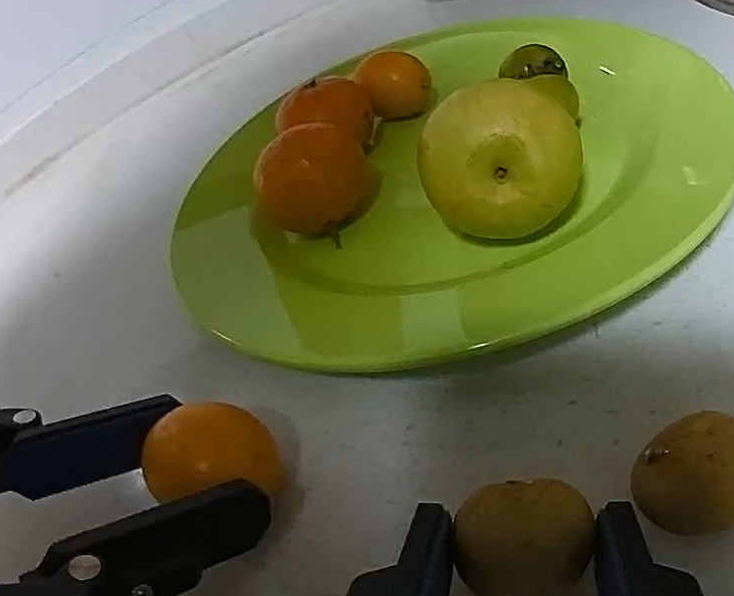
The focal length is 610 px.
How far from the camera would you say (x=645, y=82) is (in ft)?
0.724

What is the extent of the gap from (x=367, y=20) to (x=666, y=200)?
12.85 inches

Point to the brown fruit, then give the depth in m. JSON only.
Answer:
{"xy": [525, 537], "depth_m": 0.103}

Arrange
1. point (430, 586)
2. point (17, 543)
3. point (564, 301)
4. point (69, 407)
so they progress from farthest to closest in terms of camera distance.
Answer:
point (69, 407), point (17, 543), point (564, 301), point (430, 586)

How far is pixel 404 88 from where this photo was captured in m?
0.257

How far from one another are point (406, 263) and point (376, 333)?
41mm

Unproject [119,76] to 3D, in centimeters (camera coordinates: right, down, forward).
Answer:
(-21.2, -18.0, 45.6)

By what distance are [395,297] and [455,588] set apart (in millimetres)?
86

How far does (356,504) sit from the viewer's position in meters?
0.150

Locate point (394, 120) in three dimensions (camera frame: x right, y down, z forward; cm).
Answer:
(1.0, -8.1, 27.3)

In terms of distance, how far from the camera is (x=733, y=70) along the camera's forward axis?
0.238m

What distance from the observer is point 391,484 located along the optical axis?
0.150m

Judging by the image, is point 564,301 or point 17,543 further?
point 17,543

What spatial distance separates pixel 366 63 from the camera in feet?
0.870

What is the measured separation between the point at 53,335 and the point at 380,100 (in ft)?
0.605

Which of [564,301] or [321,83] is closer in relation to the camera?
[564,301]

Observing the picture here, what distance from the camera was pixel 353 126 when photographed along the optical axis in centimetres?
24.2

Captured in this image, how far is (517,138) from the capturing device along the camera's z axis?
163mm
